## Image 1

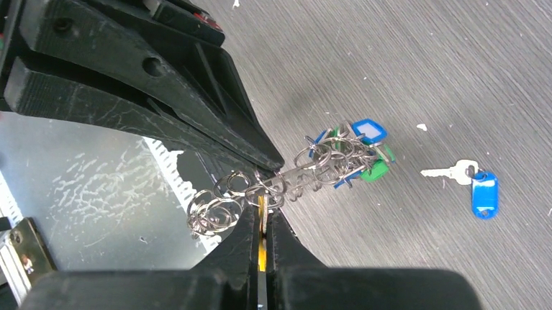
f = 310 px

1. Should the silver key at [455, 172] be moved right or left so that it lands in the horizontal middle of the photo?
left
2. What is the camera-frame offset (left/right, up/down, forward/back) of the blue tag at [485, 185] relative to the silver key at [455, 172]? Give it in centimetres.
right by 2.3; down by 1.3; back by 1.2
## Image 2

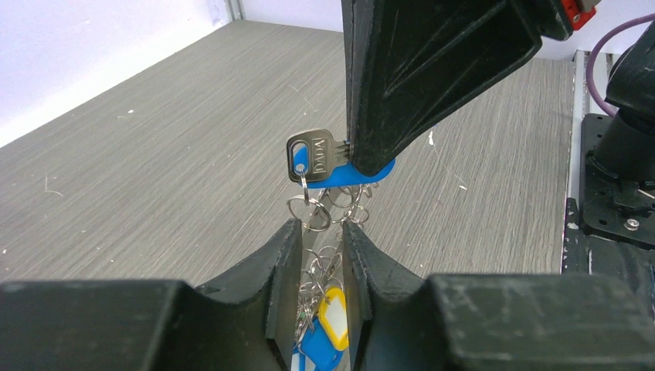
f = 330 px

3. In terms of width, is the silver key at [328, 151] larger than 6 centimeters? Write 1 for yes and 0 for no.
0
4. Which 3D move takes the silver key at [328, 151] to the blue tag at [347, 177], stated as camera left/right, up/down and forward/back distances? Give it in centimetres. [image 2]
right by 0.8; down by 1.1; forward by 0.9
